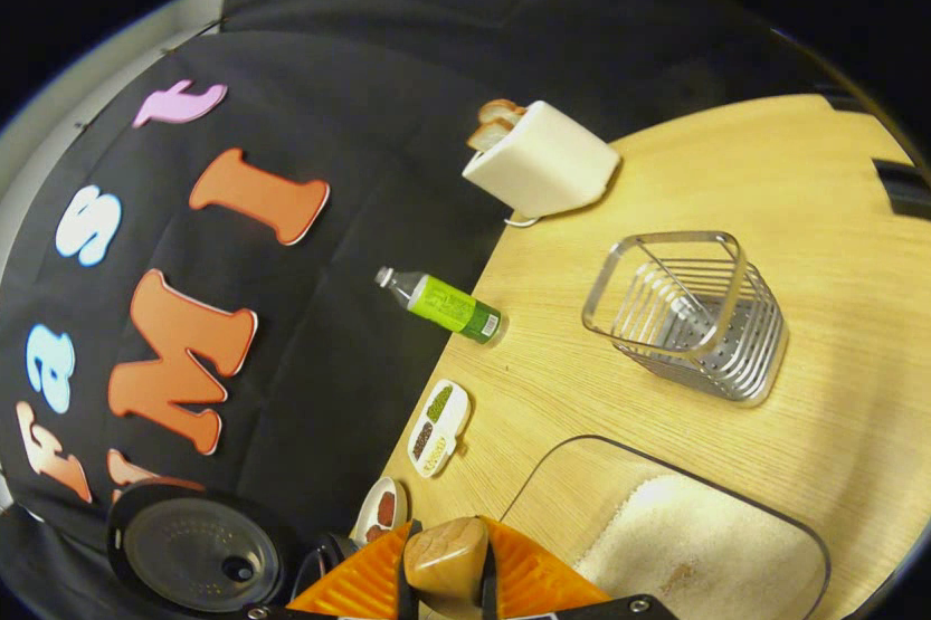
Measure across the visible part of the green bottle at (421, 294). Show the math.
Physical size ≈ 20.0 cm
Endpoints: (377, 272), (498, 333)
Size in pixels = √((498 - 377)² + (333 - 272)²) = 136 px
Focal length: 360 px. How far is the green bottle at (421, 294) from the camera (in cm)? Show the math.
Distance = focal length · physical size / size in pixels = 360 · 20.0 / 136 = 52.9 cm
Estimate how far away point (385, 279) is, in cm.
48.1
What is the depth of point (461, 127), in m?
0.671
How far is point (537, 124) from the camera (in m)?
0.336
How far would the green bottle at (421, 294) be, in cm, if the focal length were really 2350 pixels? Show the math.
Distance = focal length · physical size / size in pixels = 2350 · 20.0 / 136 = 345.6 cm
